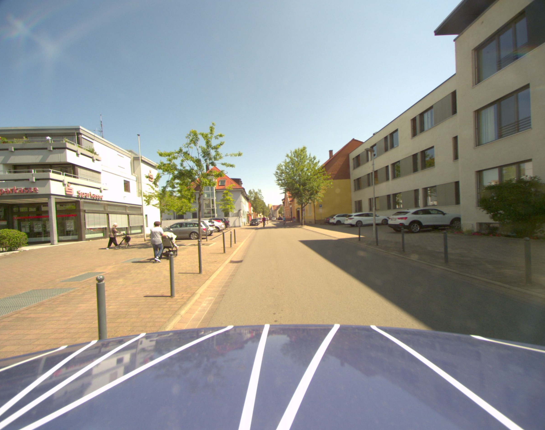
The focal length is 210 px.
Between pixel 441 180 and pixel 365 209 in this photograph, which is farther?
pixel 365 209

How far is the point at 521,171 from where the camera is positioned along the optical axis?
995 cm

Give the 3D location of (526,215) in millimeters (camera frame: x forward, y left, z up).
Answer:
(8228, -9788, -31)

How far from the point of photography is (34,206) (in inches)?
612

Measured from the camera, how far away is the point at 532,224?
8401 millimetres

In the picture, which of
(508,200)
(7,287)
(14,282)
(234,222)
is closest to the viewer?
(7,287)

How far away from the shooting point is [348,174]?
109ft

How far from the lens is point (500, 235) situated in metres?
9.95

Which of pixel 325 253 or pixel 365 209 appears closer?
pixel 325 253

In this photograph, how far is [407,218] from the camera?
13317 millimetres

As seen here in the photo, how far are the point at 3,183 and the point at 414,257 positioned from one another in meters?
26.6

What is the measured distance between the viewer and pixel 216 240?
15950 millimetres

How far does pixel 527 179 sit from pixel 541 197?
2.68 m

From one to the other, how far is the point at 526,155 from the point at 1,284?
19.7 meters

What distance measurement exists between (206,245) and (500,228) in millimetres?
14765

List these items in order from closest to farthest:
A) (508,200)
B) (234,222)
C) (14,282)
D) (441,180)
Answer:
(14,282)
(508,200)
(441,180)
(234,222)

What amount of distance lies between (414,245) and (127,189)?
92.8 feet

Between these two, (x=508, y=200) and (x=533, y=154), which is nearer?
(x=508, y=200)

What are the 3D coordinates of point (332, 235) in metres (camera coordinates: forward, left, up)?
(15.85, -4.57, -1.59)

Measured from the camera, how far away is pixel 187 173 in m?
11.6

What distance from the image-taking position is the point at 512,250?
24.4ft

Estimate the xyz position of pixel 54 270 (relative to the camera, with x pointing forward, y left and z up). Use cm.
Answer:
(710, 778, -198)

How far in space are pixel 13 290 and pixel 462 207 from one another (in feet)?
63.2
